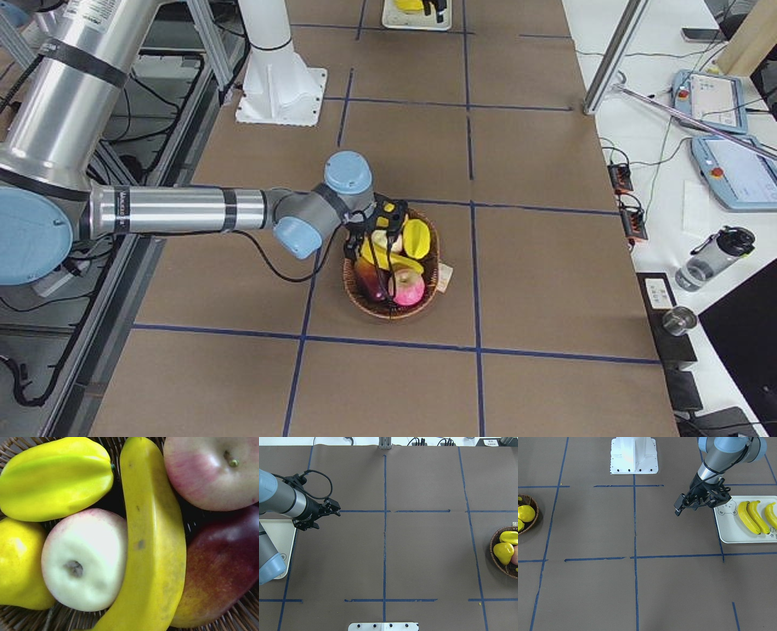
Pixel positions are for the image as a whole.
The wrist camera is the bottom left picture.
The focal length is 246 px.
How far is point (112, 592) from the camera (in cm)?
17.4
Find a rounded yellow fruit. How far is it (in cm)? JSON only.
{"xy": [2, 564], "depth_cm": 18.2}
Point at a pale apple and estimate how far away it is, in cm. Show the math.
Pixel: (85, 568)
Endpoints: (75, 609), (92, 509)
Span in pixels = √((92 - 75)² + (609 - 509)²) = 101 px
Real span ≈ 7.6 cm
Distance = focal length · real span / span in pixels = 246 · 7.6 / 101 = 18.5 cm
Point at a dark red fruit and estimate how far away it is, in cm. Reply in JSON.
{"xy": [231, 564], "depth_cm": 17.3}
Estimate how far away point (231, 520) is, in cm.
18.0
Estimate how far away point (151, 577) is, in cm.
15.8
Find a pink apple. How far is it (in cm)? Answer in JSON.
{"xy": [226, 448], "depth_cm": 15.2}
